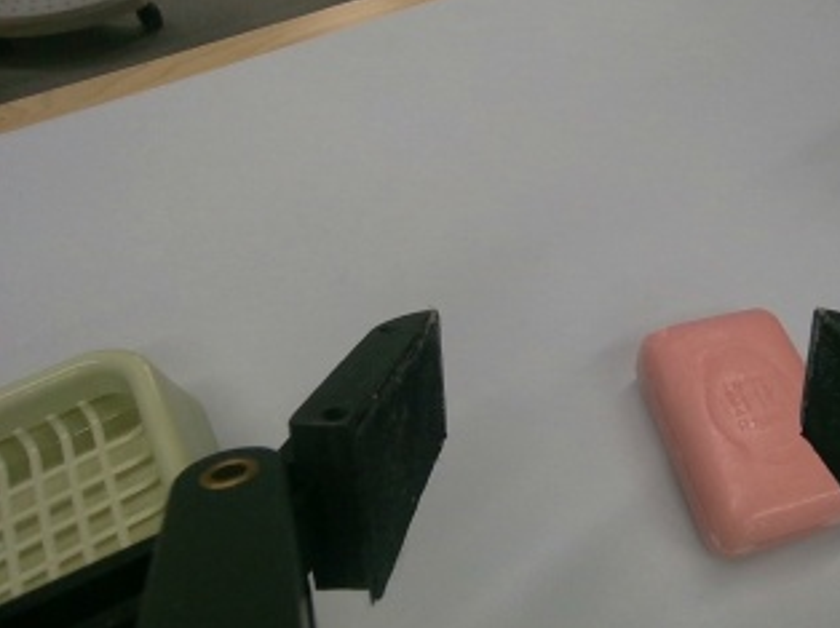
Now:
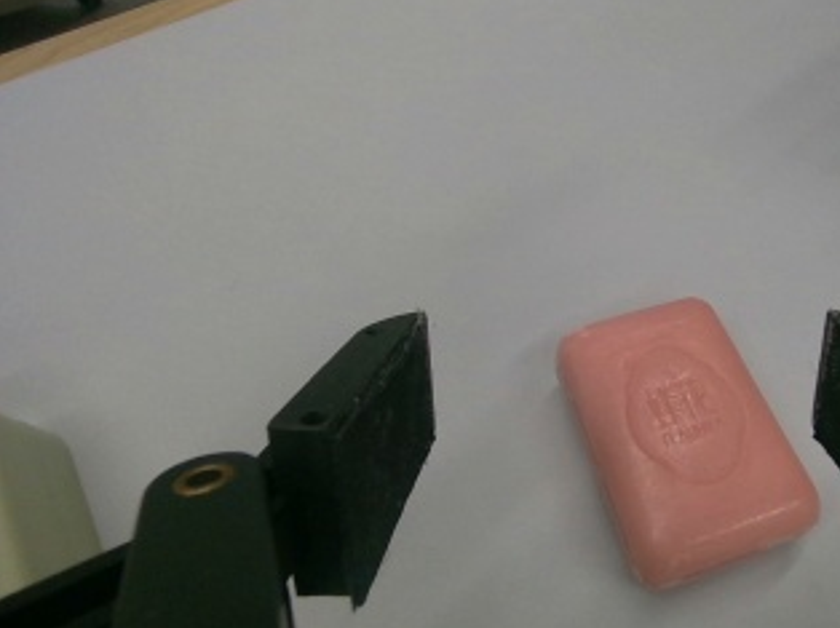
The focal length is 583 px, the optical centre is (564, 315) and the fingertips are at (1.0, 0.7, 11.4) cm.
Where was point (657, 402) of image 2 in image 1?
[732, 393]
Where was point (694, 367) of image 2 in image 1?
[763, 366]
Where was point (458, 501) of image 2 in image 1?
[547, 475]
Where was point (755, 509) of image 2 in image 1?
[820, 487]
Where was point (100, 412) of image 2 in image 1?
[231, 379]
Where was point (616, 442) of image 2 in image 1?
[698, 424]
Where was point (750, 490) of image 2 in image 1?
[814, 471]
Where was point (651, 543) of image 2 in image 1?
[730, 511]
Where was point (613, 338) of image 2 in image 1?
[692, 338]
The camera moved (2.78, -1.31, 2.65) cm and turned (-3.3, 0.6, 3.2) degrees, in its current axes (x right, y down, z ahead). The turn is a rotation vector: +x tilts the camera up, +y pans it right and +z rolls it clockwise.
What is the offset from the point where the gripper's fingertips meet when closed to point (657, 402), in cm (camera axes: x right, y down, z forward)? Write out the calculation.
Match in image 1: (732, 393)
Lens distortion: small
With the camera's turn undone = (732, 393) rotated by (3.3, -0.6, -3.2) degrees = (728, 350)
Disparity in x = 728 - 657 = 71 px
Pixels from centre = 728 - 564 = 164 px
Depth = (focal length · move right - pixels from centre · move ahead) / disparity = (583 · 2.78 - 164 · 2.65) / 71 = (1620.74 - 434.6) / 71 = 1186.14 / 71 = 16.7 cm
Right of the camera = (x - centre x) · depth / focal length = (657 - 564) · 16.7 / 583 = 2.7 cm
Down from the camera = (y - centre y) · depth / focal length = (402 - 315) · 16.7 / 583 = 2.5 cm
From the fingertips = (right, down, depth) - fingertips = (2.7, 2.5, 16.7) - (1.0, 0.7, 11.4) = (1.7, 1.8, 5.3) cm
Between the fingers? no
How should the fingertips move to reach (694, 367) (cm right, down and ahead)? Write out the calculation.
Match in image 1: (763, 366)
Lens distortion: small
With the camera's turn undone = (763, 366) rotated by (3.3, -0.6, -3.2) degrees = (757, 321)
Disparity in x = 757 - 694 = 63 px
Pixels from centre = 757 - 564 = 193 px
Depth = (focal length · move right - pixels from centre · move ahead) / disparity = (583 · 2.78 - 193 · 2.65) / 63 = (1620.74 - 511.45) / 63 = 1109.29 / 63 = 17.6 cm
Right of the camera = (x - centre x) · depth / focal length = (694 - 564) · 17.6 / 583 = 3.9 cm
Down from the camera = (y - centre y) · depth / focal length = (367 - 315) · 17.6 / 583 = 1.6 cm
From the fingertips = (right, down, depth) - fingertips = (3.9, 1.6, 17.6) - (1.0, 0.7, 11.4) = (2.9, 0.9, 6.2) cm
Between the fingers? no
